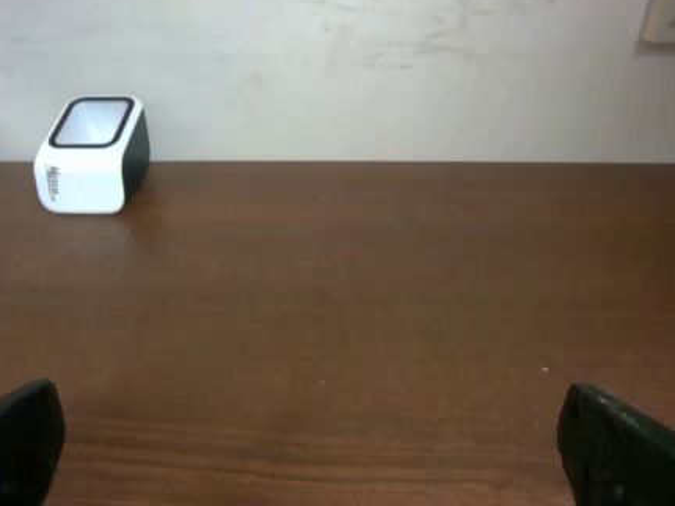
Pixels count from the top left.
**Question:** A person stands in front of the camera, facing it. Which of their hands, right or left, is nearer to the scanner?
**Answer:** Right.

**Question:** Would you need to subtract from the scanner's x-coordinate to reach the centre's x?
**Answer:** No.

